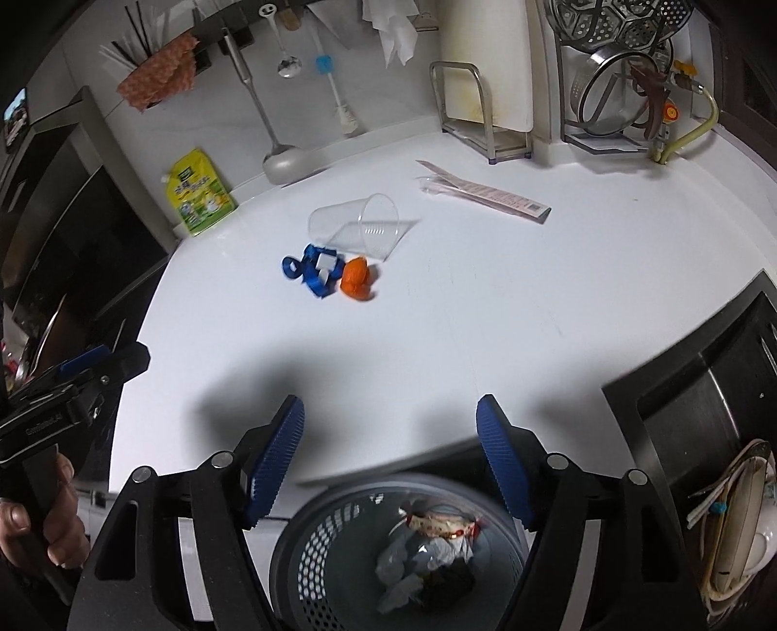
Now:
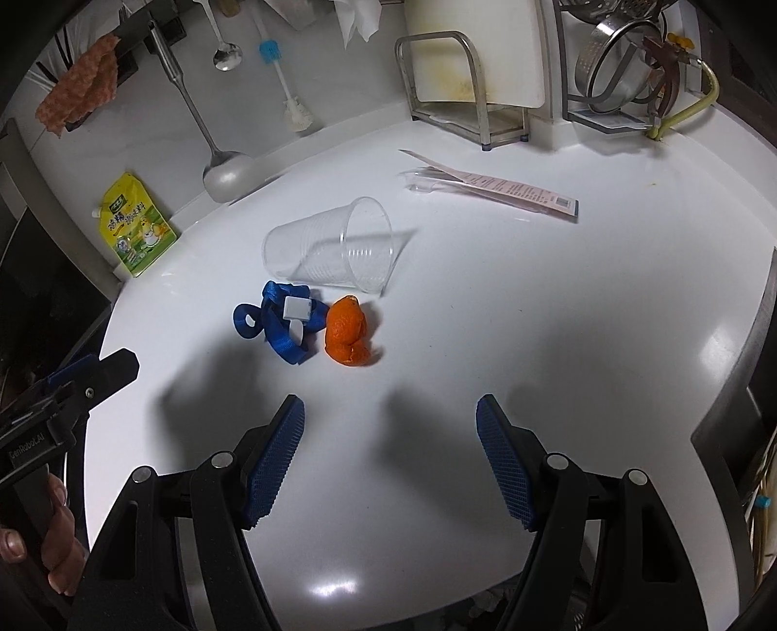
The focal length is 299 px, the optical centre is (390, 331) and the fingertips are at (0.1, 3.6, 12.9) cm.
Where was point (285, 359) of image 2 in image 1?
[314, 292]
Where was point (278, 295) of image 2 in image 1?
[315, 254]
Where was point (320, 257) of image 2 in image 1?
[348, 232]
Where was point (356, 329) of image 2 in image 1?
[362, 277]
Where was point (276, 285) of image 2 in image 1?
[314, 247]
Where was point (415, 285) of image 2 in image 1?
[408, 256]
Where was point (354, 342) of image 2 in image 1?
[359, 285]
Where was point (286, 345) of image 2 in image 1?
[315, 284]
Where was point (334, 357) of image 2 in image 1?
[345, 291]
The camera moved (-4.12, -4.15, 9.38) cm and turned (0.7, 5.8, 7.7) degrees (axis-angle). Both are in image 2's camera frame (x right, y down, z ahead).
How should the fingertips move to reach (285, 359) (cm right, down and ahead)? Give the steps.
Match in image 1: (314, 292)
Lens distortion: small
Corrected for the turn = (314, 292) rotated by (-0.7, -5.8, -7.7) degrees = (277, 307)
Shift in y = 307 - 359 = -52 px
Pixels from centre = 307 - 331 = -24 px
Depth = (focal length * move down - pixels from centre * move ahead) / shift = (299 * (-4.15) - (-24) * 9.38) / (-52) = (-1240.85 - (-225.12)) / (-52) = -1015.73 / (-52) = 19.5 cm
Right of the camera: about -7.2 cm
Down from the camera: about 1.9 cm
Offset = (right, down, depth) - fingertips = (-7.2, 1.9, 19.5) - (0.1, 3.6, 12.9) = (-7.3, -1.7, 6.6) cm
Between the fingers? no
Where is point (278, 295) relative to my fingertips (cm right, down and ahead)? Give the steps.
Match in image 1: (315, 254)
Lens distortion: too large to triangulate
Depth: about 22.0 cm
Right of the camera: about -8.6 cm
Down from the camera: about -2.8 cm
Offset = (right, down, depth) - fingertips = (-8.6, -2.8, 22.0) - (0.1, 3.6, 12.9) = (-8.7, -6.4, 9.1) cm
Between the fingers? no
